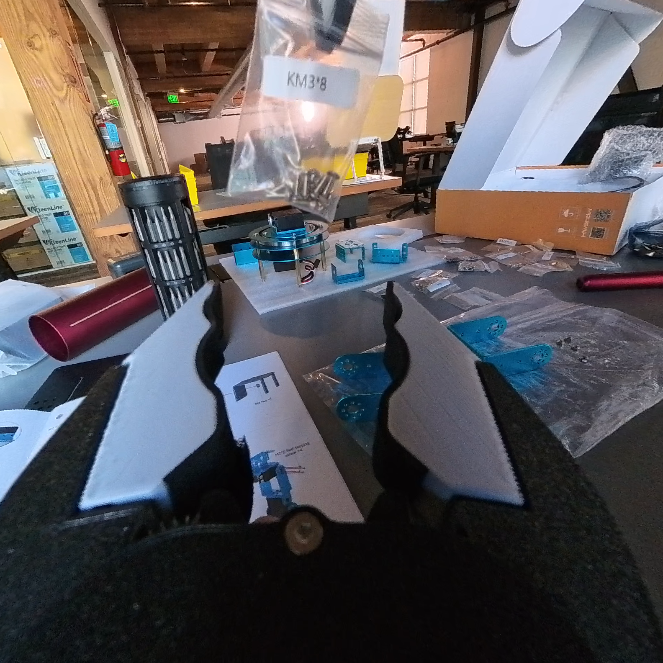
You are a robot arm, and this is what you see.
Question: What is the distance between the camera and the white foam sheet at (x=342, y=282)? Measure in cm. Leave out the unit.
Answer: 49

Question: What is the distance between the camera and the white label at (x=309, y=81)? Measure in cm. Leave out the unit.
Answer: 9

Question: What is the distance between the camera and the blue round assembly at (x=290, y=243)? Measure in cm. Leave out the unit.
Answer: 45

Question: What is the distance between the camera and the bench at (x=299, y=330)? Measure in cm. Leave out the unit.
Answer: 39

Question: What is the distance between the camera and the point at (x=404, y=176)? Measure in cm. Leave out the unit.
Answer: 360

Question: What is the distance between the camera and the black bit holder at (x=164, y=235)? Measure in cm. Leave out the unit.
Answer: 28

